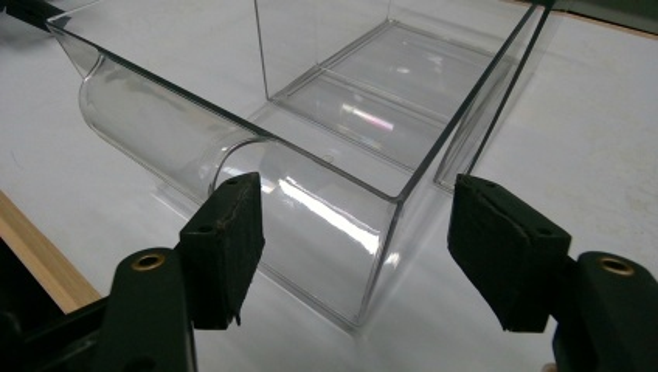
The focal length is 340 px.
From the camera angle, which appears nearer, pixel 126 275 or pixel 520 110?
pixel 126 275

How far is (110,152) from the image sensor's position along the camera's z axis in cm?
21.7

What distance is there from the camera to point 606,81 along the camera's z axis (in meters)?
0.296

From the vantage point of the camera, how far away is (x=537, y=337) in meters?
0.149

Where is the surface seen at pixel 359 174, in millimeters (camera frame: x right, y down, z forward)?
(19, -7, 211)

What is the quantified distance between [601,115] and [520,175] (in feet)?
0.371

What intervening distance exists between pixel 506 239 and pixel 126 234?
0.180 meters

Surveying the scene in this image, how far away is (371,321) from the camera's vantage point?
0.153 meters

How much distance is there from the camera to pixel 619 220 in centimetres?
19.5

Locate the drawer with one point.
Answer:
(309, 233)

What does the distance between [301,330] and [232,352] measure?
3.1cm

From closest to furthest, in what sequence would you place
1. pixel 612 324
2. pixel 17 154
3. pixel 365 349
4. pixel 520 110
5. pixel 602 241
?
pixel 612 324
pixel 365 349
pixel 602 241
pixel 17 154
pixel 520 110

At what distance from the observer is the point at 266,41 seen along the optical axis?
0.221 m

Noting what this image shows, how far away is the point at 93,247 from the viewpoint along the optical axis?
0.566ft

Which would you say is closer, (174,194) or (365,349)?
(365,349)

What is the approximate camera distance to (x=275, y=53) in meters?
0.233

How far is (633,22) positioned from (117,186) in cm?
171.1

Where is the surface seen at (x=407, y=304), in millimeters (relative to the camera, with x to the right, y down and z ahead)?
(37, 56, 158)
